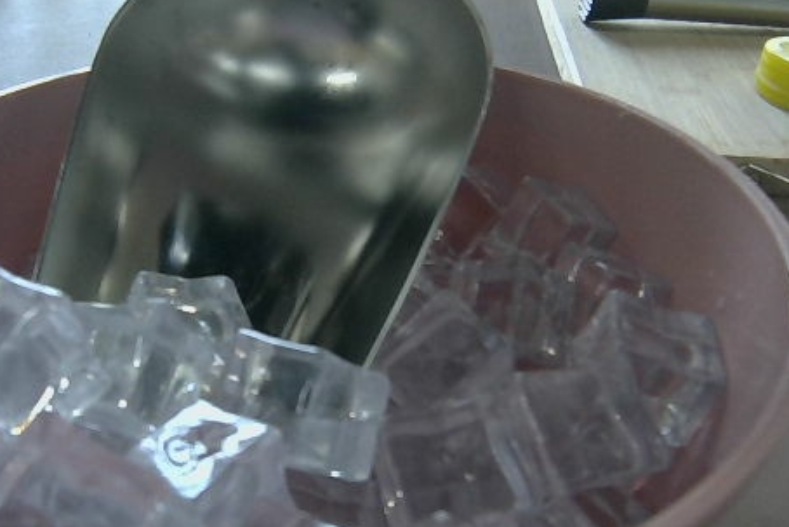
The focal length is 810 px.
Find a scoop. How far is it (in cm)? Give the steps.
Pixel: (284, 101)
Edges: (89, 80), (456, 182)
Size in the image = sqrt((456 - 89)^2 + (182 - 80)^2) = 381 px
Actual size ≈ 9.8 cm
Distance = focal length * actual size / size in the image = 810 * 9.8 / 381 = 20.8 cm
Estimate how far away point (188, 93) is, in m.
0.21
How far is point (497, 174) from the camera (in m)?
0.24
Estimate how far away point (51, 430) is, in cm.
14.9
